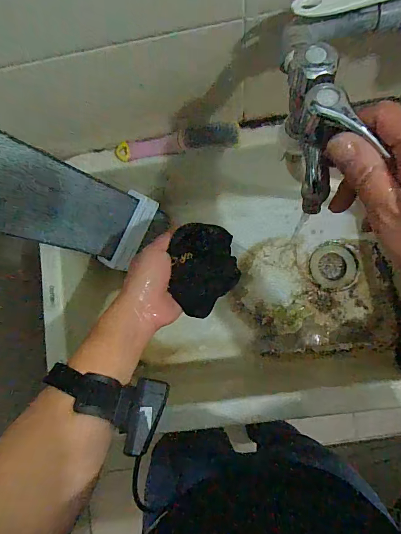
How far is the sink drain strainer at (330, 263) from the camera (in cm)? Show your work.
Edge pixels: (308, 265), (358, 265)
Actual size ≈ 9.5 cm
Apparent size = 358 − 308 = 50 px
Focal length ≈ 350 px
Depth = focal length × actual size / apparent size = 350 × 9.5 / 50 = 66.5 cm
